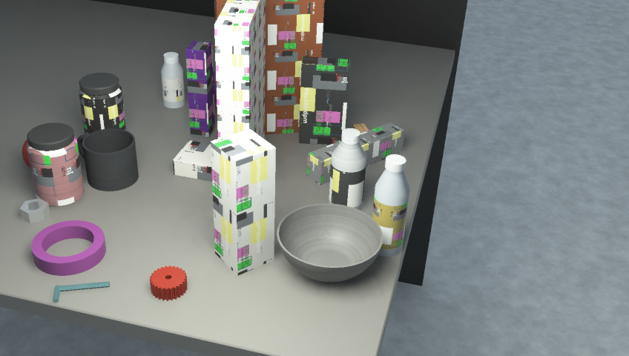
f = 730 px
Operator: What distance is the bottle located at (x=172, y=81) from the camera at, in feet?
Robot: 5ft or so.
Operator: So how far is the gear located at (x=168, y=282) from the bottle located at (x=172, y=81), in feet?
Robot: Around 2ft, point to point.
Operator: What depth does the camera see the jar located at (x=55, y=164) at, in feet?
Robot: That's 4ft.
